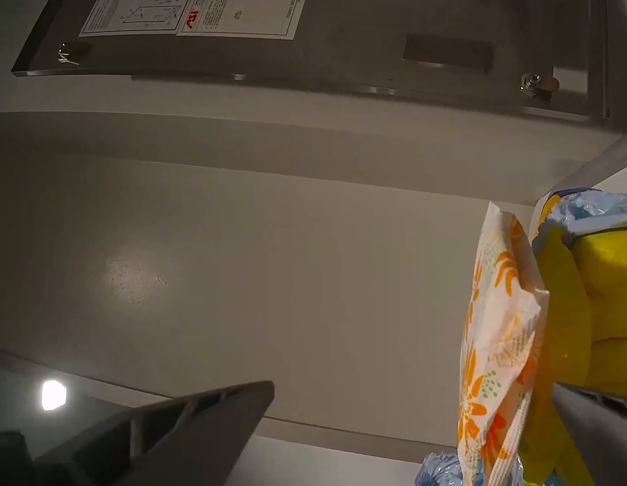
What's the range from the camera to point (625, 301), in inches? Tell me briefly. The estimated depth of point (625, 301) from the camera is 6.6 inches.
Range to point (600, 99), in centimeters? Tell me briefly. In this image, the depth of point (600, 99) is roughly 36.0 centimeters.
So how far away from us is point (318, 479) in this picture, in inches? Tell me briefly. In camera coordinates, point (318, 479) has a depth of 86.6 inches.
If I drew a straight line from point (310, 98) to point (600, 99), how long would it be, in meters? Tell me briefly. From point (310, 98) to point (600, 99) it is 0.318 meters.
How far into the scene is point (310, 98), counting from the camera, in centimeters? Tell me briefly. From the lens, point (310, 98) is about 52.1 centimeters away.
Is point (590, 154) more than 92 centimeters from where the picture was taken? No
